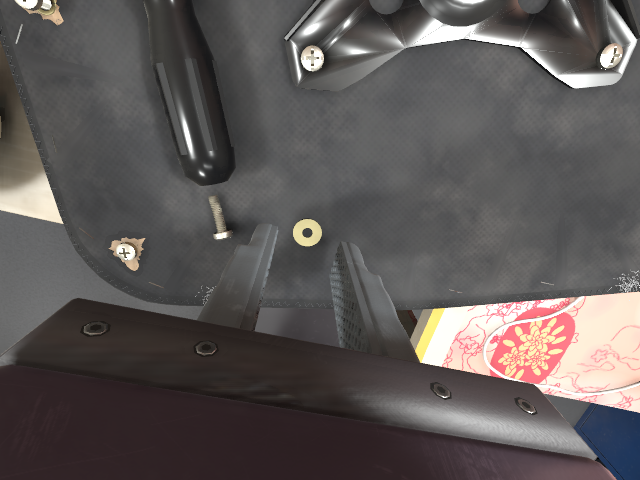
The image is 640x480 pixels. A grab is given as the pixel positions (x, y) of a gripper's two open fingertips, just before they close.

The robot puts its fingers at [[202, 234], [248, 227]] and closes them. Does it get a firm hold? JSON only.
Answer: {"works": true}

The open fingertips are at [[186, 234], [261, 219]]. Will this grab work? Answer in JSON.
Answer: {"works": true}

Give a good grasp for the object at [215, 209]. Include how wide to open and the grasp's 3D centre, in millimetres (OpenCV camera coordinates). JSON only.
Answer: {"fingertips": [[178, 208], [262, 241]], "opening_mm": 53, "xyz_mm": [-60, -9, 198]}

